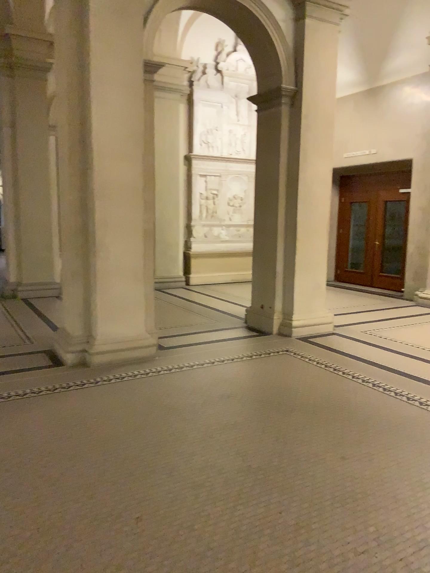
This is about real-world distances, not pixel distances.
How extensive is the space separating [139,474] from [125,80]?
3.73 metres

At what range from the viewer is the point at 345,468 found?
116 inches

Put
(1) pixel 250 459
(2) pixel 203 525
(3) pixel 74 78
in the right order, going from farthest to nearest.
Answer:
(3) pixel 74 78 → (1) pixel 250 459 → (2) pixel 203 525

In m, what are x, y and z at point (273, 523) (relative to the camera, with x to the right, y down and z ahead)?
(0.30, 1.23, 2.40)

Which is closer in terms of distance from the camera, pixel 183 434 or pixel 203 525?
pixel 203 525

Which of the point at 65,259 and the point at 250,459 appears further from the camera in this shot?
the point at 65,259

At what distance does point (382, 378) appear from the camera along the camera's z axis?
4539mm

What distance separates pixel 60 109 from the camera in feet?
15.6

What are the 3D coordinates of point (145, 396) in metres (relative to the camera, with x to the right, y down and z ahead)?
(-0.59, 0.99, 4.08)

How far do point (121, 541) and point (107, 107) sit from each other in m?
3.90

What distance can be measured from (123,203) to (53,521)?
320cm

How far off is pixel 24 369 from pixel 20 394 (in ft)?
1.94

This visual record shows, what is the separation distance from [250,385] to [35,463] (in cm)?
204

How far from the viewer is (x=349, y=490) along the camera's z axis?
2.71 metres

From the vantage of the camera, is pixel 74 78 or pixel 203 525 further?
pixel 74 78

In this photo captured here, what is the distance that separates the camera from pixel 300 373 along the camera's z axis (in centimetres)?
472

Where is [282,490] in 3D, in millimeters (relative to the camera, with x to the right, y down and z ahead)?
(385, 1187, 2695)

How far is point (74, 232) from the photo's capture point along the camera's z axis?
16.2ft

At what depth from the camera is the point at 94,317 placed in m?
4.96

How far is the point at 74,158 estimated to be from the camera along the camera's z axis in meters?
4.84

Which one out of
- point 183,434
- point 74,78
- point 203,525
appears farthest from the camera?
point 74,78

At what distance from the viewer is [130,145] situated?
4.84 m

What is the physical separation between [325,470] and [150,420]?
1.34 m
